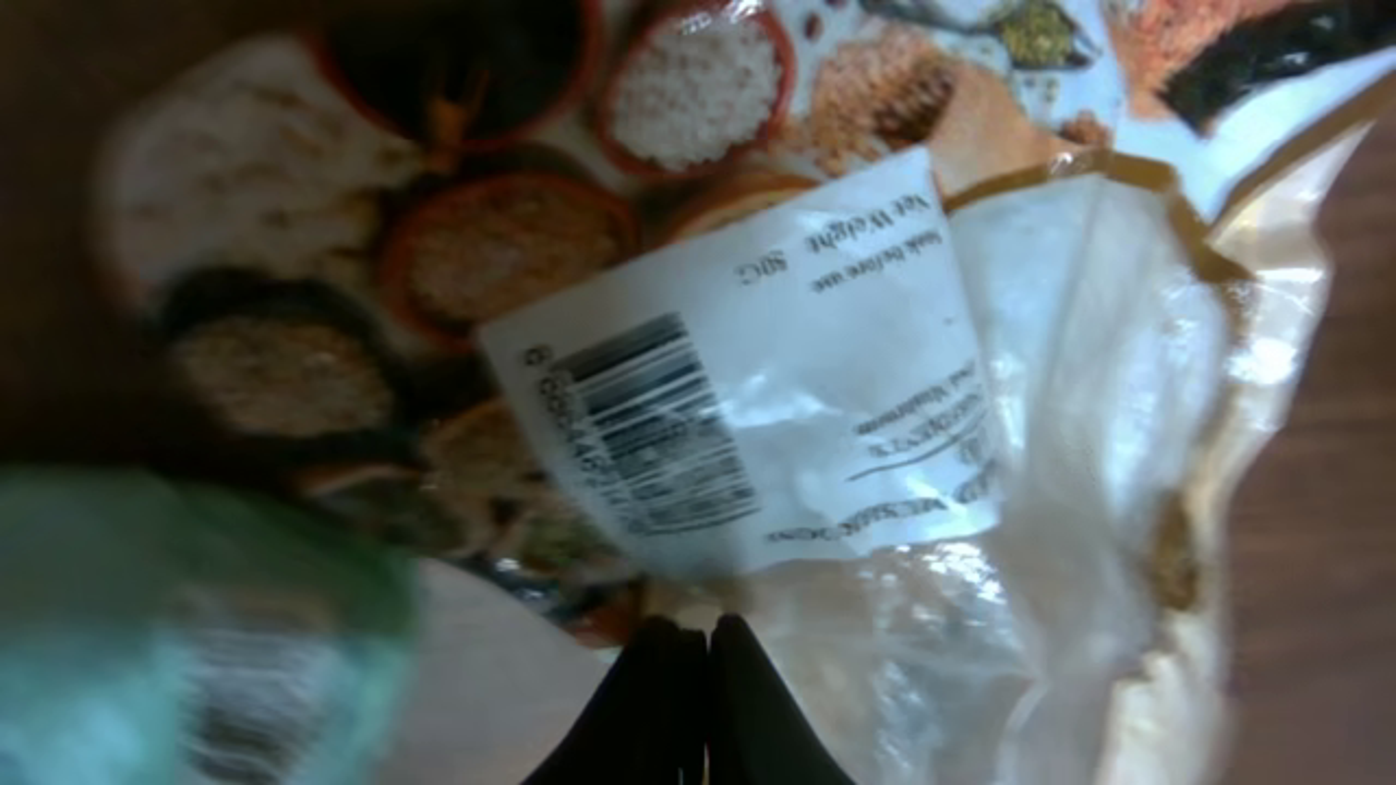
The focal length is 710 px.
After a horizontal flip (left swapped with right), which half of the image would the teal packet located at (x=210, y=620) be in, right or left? right
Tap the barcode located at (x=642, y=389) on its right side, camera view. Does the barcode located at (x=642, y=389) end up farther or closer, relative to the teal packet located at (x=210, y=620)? closer
